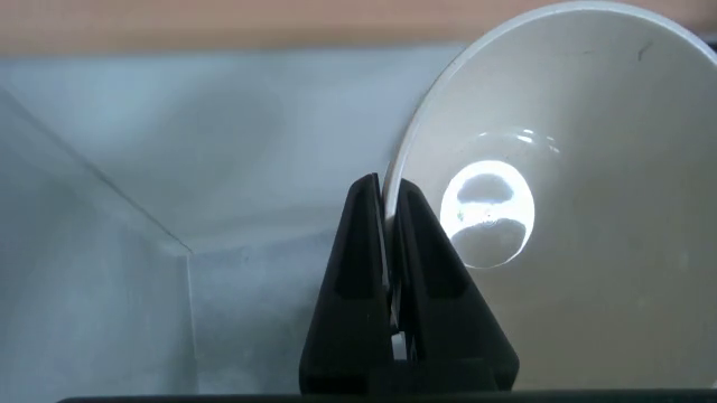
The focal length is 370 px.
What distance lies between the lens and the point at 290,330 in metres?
0.88

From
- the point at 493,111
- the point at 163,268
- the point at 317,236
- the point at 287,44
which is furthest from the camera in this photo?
the point at 317,236

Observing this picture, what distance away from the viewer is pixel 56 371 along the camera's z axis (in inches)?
12.95

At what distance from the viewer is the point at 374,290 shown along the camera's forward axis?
0.08 m

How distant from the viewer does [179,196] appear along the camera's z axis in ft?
1.46

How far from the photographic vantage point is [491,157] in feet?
0.54

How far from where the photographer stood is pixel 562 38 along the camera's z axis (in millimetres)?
121

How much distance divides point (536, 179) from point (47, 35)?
0.25 meters

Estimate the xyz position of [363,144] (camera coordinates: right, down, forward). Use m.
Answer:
(0.004, -0.069, 0.420)

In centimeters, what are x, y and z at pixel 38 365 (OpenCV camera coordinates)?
(-27.1, 13.6, 30.5)

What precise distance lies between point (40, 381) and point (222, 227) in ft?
1.15

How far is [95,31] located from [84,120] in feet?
0.31

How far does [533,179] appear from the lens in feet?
0.55

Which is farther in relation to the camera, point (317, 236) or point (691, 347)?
point (317, 236)

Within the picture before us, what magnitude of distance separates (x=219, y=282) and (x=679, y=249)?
878 millimetres

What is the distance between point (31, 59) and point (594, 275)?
301mm

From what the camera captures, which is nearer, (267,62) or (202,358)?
(267,62)

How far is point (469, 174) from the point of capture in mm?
165

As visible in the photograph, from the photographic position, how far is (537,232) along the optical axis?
0.17m

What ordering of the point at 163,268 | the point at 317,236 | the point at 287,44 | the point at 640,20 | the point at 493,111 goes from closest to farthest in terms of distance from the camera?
the point at 640,20, the point at 493,111, the point at 287,44, the point at 163,268, the point at 317,236

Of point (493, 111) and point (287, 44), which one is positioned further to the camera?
point (287, 44)

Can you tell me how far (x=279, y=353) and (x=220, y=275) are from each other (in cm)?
23.2

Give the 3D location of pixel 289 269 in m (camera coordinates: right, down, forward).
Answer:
(-0.176, 0.161, 0.918)
